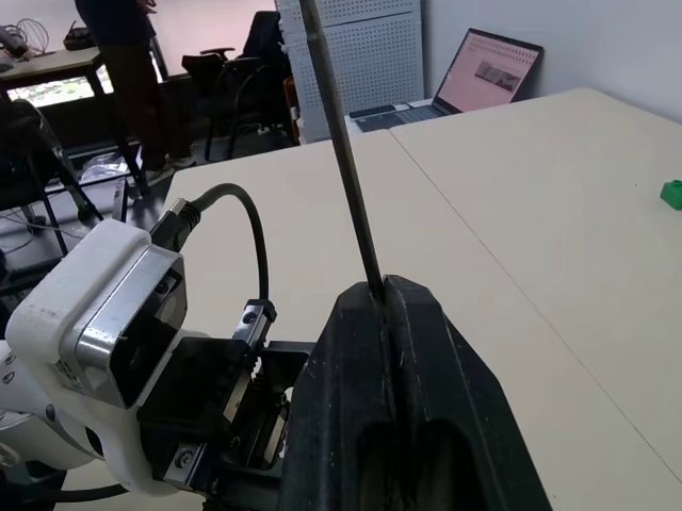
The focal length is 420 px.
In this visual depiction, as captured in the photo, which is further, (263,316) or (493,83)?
(493,83)

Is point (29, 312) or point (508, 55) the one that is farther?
point (508, 55)

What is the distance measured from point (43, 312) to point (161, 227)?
0.179 ft

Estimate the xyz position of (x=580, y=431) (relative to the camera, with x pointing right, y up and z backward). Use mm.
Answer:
(161, -116, -276)

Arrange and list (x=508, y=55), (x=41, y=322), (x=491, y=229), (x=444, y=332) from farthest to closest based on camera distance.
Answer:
(x=508, y=55) > (x=491, y=229) > (x=41, y=322) > (x=444, y=332)

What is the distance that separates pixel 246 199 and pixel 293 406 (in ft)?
0.663

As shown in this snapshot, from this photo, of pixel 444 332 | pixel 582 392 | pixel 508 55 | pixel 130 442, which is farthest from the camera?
pixel 508 55

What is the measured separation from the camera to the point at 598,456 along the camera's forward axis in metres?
0.262

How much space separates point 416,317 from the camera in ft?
0.244

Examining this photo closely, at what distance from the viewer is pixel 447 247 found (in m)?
0.458

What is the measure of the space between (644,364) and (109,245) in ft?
1.182

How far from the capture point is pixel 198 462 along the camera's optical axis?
0.447 feet

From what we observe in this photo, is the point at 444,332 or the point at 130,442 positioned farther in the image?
the point at 130,442

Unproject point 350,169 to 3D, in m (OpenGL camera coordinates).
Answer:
(0.003, 0.019, -0.093)

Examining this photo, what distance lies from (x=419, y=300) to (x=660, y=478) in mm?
274

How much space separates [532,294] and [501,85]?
73.1 centimetres

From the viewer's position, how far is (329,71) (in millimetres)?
82

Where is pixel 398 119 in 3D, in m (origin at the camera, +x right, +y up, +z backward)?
(0.164, 0.373, -1.132)

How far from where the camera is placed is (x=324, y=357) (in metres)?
0.071

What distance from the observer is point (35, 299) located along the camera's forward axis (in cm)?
10.7

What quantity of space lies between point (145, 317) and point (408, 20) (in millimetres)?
1464

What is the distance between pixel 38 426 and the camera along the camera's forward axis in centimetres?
18.4

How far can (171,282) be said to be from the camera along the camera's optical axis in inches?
5.12
